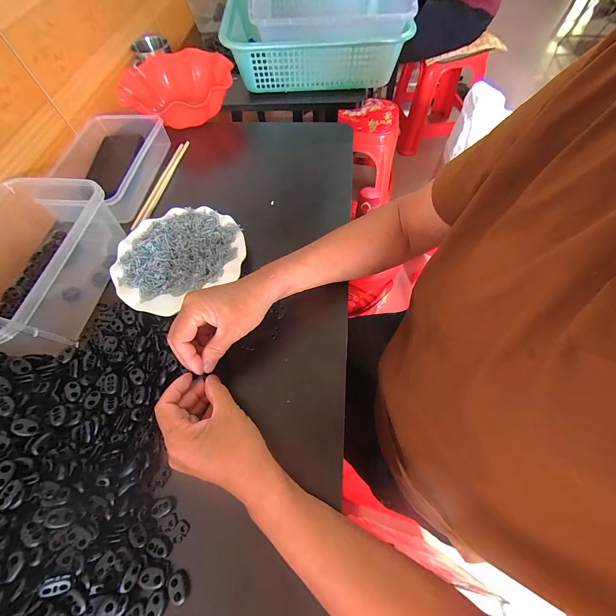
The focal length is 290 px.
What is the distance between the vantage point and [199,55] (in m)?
0.62

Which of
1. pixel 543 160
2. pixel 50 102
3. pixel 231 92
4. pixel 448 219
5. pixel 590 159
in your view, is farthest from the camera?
pixel 231 92

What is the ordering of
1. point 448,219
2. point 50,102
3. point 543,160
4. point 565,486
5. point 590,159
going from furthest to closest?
point 50,102 → point 448,219 → point 543,160 → point 590,159 → point 565,486

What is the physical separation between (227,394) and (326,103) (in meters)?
0.66

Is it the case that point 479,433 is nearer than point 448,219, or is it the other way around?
point 479,433

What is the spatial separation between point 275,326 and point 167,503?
8.42 inches

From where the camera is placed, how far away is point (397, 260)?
0.39 meters

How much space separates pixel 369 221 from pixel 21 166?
54.0 centimetres

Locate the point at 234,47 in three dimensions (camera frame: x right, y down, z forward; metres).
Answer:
(-0.144, -0.512, 0.562)

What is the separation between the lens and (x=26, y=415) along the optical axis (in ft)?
0.91

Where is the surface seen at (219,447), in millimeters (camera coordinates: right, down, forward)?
(-78, 123, 251)

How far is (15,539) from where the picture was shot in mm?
233

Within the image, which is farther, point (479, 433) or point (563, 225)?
point (479, 433)

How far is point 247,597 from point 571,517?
26.4 cm

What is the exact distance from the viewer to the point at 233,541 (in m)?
0.28

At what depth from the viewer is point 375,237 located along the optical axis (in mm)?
356

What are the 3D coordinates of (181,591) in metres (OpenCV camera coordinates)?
(-0.111, 0.248, 0.250)

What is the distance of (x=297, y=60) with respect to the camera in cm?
57.8

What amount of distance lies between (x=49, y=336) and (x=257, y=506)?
28.3 cm

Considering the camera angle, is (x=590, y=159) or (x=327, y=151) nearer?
(x=590, y=159)

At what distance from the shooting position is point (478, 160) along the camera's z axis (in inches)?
10.25

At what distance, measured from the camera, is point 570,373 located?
0.16m

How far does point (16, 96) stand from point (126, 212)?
0.709 feet
